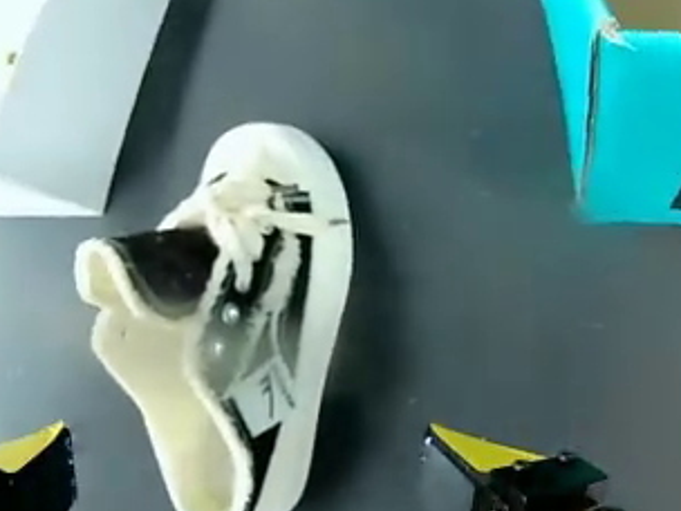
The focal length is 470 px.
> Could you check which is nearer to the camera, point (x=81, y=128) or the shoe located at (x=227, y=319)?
The shoe located at (x=227, y=319)
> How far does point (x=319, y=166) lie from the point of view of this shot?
Around 285mm
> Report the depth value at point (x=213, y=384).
Around 213mm
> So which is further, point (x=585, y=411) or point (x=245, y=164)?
Point (x=245, y=164)
